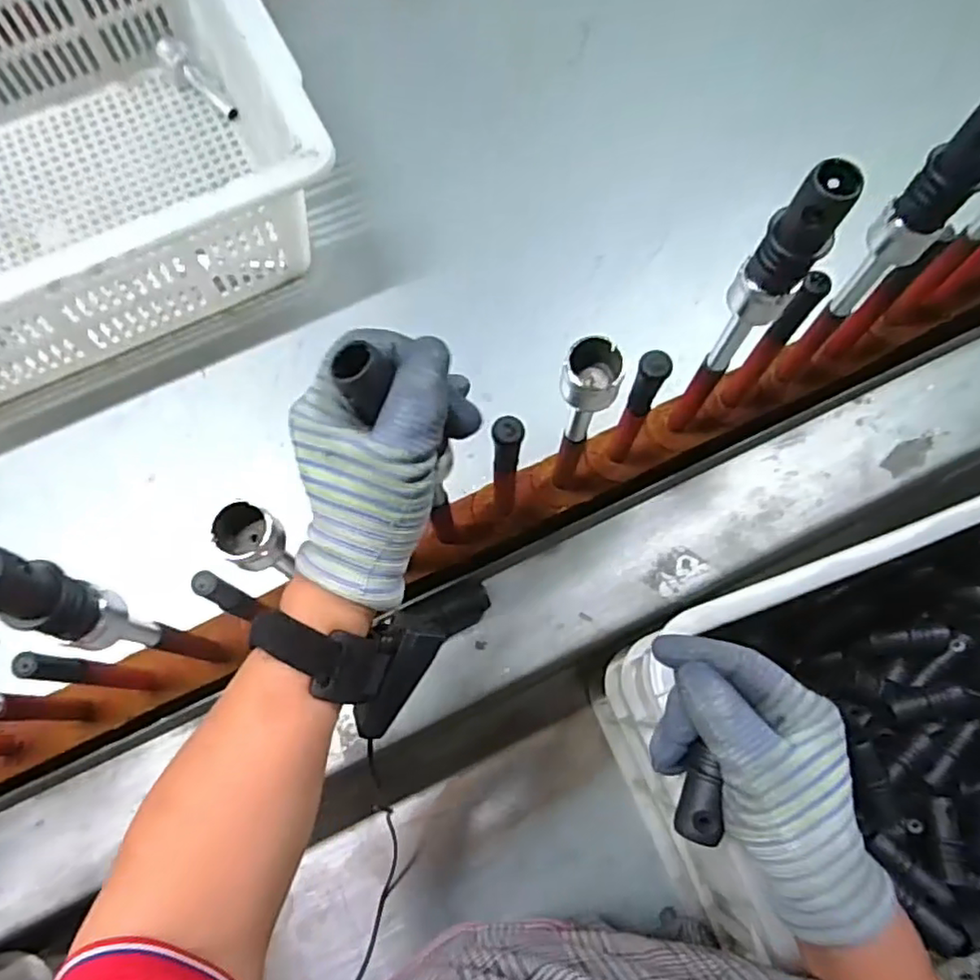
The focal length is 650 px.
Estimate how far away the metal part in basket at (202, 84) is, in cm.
63.5
